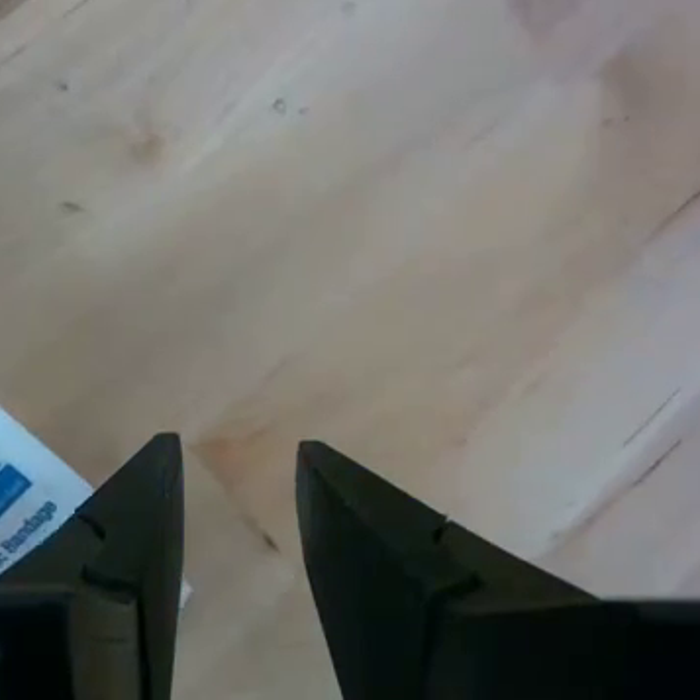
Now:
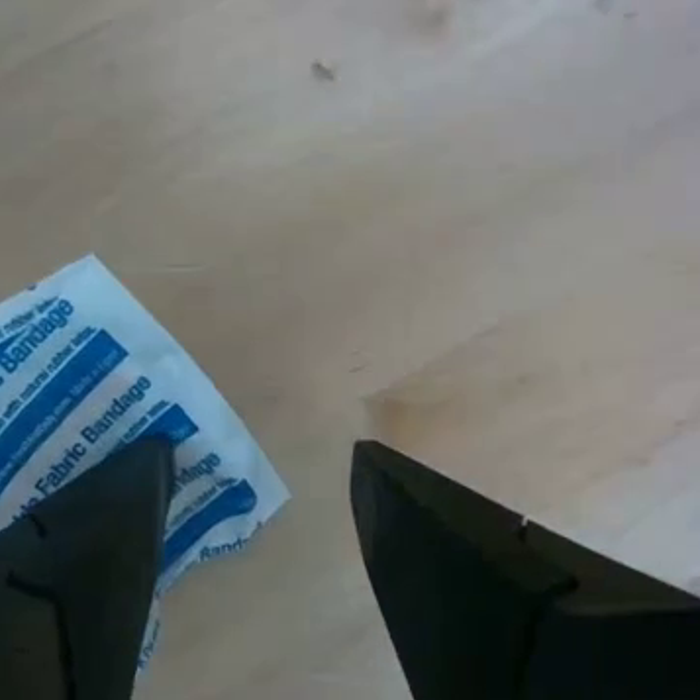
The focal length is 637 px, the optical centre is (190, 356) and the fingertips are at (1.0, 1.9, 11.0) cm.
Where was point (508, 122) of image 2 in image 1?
[234, 206]
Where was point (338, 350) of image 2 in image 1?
[156, 408]
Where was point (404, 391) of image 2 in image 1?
[224, 427]
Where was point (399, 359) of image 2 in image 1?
[211, 401]
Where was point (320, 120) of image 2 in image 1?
[82, 242]
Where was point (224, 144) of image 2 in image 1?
[11, 275]
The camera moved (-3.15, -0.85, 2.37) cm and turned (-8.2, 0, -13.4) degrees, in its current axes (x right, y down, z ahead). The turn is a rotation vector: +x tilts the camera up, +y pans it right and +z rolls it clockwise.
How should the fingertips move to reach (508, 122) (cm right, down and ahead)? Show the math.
Same point in image 1: (234, 206)
Lens distortion: small
Without the rotation = (234, 206) rotated by (8.2, 0, 13.4) degrees = (282, 122)
Shift in x = 282 - 508 = -226 px
Pixels from centre = 282 - 190 = 92 px
Depth = (focal length * move right - pixels from centre * move ahead) / shift = (637 * (-3.15) - 92 * 2.37) / (-226) = (-2006.55 - 218.04) / (-226) = -2224.59 / (-226) = 9.8 cm
Right of the camera = (x - centre x) * depth / focal length = (508 - 190) * 9.8 / 637 = 4.9 cm
Down from the camera = (y - centre y) * depth / focal length = (122 - 356) * 9.8 / 637 = -3.6 cm
From the fingertips = (right, down, depth) - fingertips = (4.9, -3.6, 9.8) - (1.0, 1.9, 11.0) = (3.9, -5.5, -1.2) cm
Is that point where the fingertips would close? no
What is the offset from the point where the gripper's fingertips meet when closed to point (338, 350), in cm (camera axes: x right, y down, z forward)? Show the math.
Same point in image 1: (156, 408)
Lens distortion: small
Without the rotation = (156, 408) rotated by (8.2, 0, 13.4) degrees = (156, 308)
Shift in x = 156 - 338 = -182 px
Pixels from centre = 156 - 190 = -34 px
Depth = (focal length * move right - pixels from centre * move ahead) / shift = (637 * (-3.15) - (-34) * 2.37) / (-182) = (-2006.55 - (-80.58)) / (-182) = -1925.97 / (-182) = 10.6 cm
Right of the camera = (x - centre x) * depth / focal length = (338 - 190) * 10.6 / 637 = 2.5 cm
Down from the camera = (y - centre y) * depth / focal length = (350 - 356) * 10.6 / 637 = -0.1 cm
From the fingertips = (right, down, depth) - fingertips = (2.5, -0.1, 10.6) - (1.0, 1.9, 11.0) = (1.5, -2.0, -0.4) cm
Is that point where the fingertips would close? no
